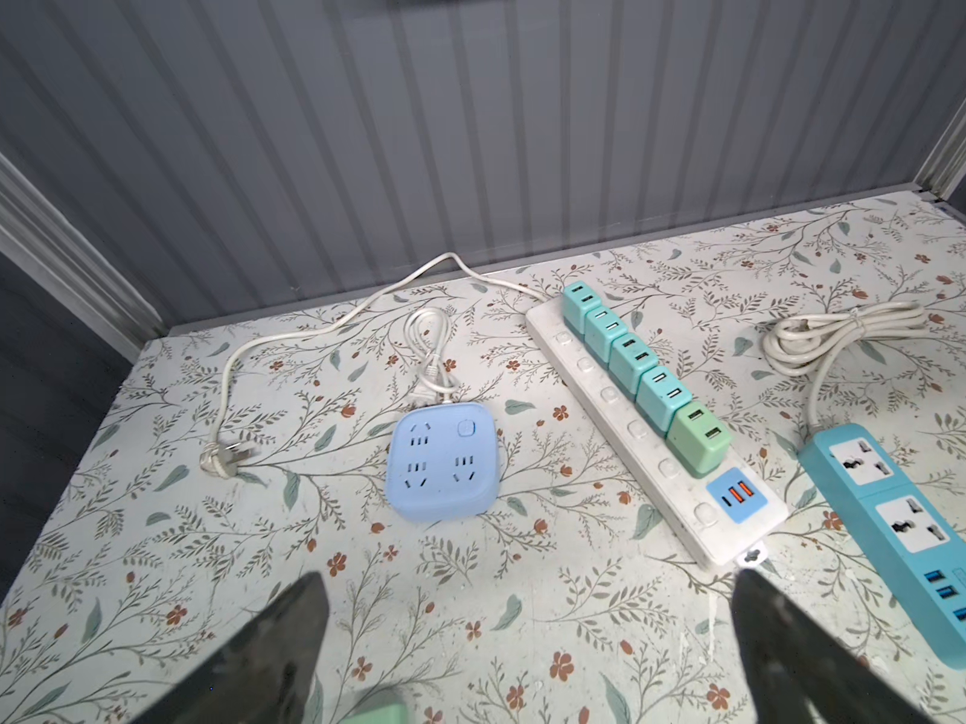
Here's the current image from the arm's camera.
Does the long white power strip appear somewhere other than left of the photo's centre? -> Yes
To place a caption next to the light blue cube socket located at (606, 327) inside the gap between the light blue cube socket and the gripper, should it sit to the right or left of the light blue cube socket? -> Left
